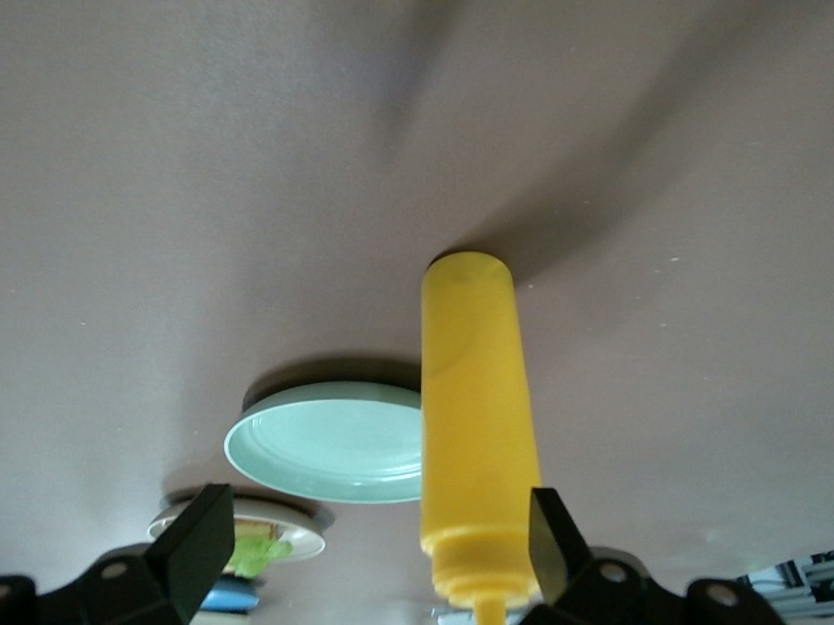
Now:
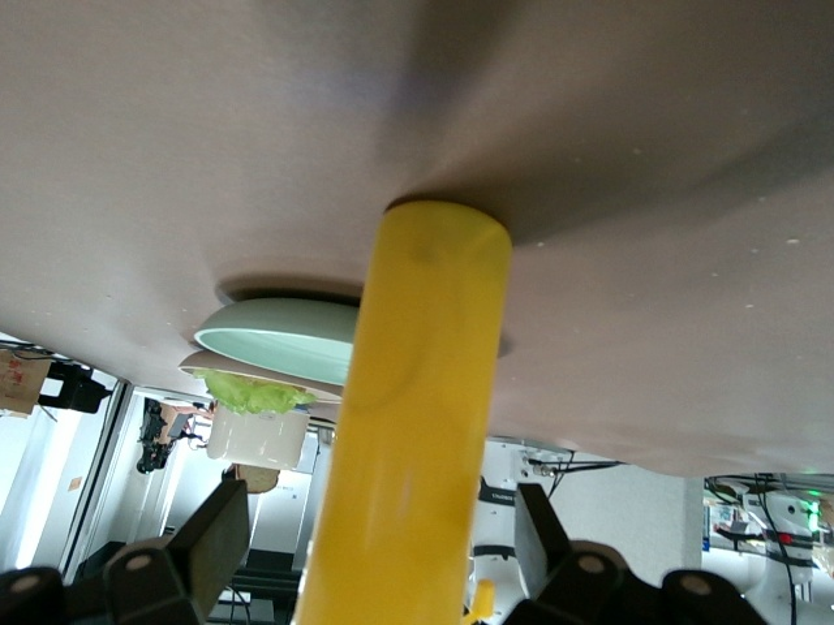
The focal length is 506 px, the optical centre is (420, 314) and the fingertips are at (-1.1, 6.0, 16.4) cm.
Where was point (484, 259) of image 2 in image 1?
[498, 278]
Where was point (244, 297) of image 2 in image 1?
[275, 391]
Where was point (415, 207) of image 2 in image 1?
[449, 256]
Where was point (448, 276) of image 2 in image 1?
[478, 288]
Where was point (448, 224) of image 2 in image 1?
[472, 260]
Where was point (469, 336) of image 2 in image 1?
[500, 322]
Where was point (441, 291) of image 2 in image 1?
[478, 294]
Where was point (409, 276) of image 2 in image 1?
[456, 290]
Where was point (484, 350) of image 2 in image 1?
[509, 333]
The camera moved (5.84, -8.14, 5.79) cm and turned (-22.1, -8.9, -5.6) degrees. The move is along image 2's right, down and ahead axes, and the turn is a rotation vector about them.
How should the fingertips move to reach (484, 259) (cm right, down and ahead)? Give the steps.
Same point in image 1: (498, 278)
Lens distortion: small
Corrected for the turn = (498, 278) rotated by (22.1, 8.9, 5.6) degrees = (610, 73)
Disparity in y = 73 - 259 = -186 px
Pixels from centre = 73 - 314 = -241 px
Depth = (focal length * move down - pixels from centre * move ahead) / disparity = (506 * (-8.14) - (-241) * 5.79) / (-186) = (-4118.84 - (-1395.39)) / (-186) = -2723.45 / (-186) = 14.6 cm
Right of the camera = (x - centre x) * depth / focal length = (484 - 420) * 14.6 / 506 = 1.8 cm
Down from the camera = (y - centre y) * depth / focal length = (259 - 314) * 14.6 / 506 = -1.6 cm
From the fingertips = (right, down, depth) - fingertips = (1.8, -1.6, 14.6) - (-1.1, 6.0, 16.4) = (2.9, -7.6, -1.8) cm
Would the fingertips close on that exact spot? no
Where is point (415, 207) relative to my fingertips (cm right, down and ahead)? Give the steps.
Same point in image 1: (449, 256)
Lens distortion: small
Corrected for the turn = (449, 256) rotated by (22.1, 8.9, 5.6) degrees = (557, 41)
Disparity in y = 41 - 207 = -166 px
Pixels from centre = 41 - 314 = -273 px
Depth = (focal length * move down - pixels from centre * move ahead) / disparity = (506 * (-8.14) - (-273) * 5.79) / (-166) = (-4118.84 - (-1580.67)) / (-166) = -2538.17 / (-166) = 15.3 cm
Right of the camera = (x - centre x) * depth / focal length = (415 - 420) * 15.3 / 506 = -0.2 cm
Down from the camera = (y - centre y) * depth / focal length = (207 - 314) * 15.3 / 506 = -3.2 cm
From the fingertips = (right, down, depth) - fingertips = (-0.2, -3.2, 15.3) - (-1.1, 6.0, 16.4) = (0.9, -9.2, -1.1) cm
Would the fingertips close on that exact spot? no
